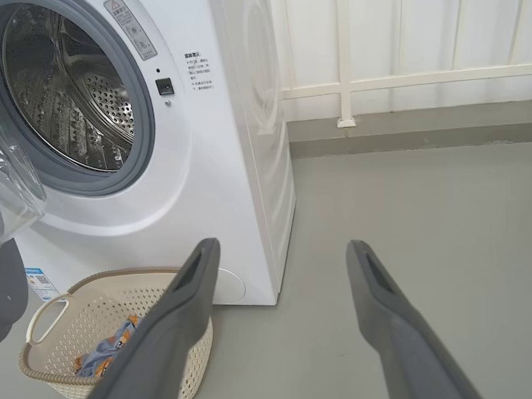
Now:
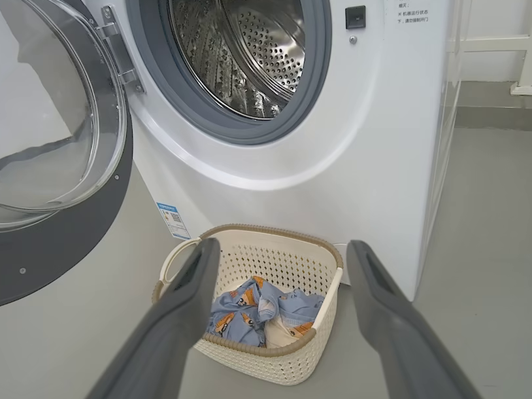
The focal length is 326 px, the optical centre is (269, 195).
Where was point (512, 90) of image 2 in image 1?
[338, 124]
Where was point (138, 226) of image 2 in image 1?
hidden
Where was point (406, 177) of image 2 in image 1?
[233, 202]
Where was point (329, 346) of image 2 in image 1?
[211, 364]
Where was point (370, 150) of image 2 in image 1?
[202, 185]
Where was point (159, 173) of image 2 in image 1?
[17, 236]
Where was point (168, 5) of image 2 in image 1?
[6, 79]
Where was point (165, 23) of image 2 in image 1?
[5, 95]
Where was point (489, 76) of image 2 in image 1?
[323, 114]
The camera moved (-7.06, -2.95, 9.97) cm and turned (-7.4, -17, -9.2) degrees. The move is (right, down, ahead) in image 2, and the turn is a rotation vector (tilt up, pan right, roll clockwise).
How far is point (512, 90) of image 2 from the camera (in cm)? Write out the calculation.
Match in image 1: (338, 124)
Lens distortion: too large to triangulate
Depth: about 96.3 cm
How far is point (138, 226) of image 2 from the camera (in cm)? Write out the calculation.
Match in image 1: hidden, so can't triangulate
Depth: about 90.2 cm
